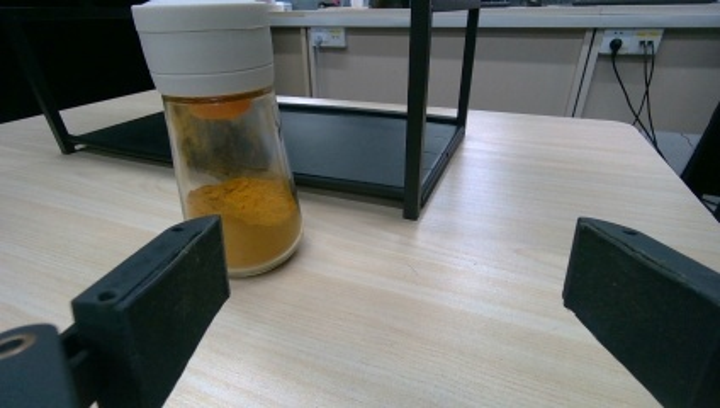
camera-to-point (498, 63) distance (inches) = 55
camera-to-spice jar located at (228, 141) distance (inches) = 6
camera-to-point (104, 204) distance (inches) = 11
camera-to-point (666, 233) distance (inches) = 9
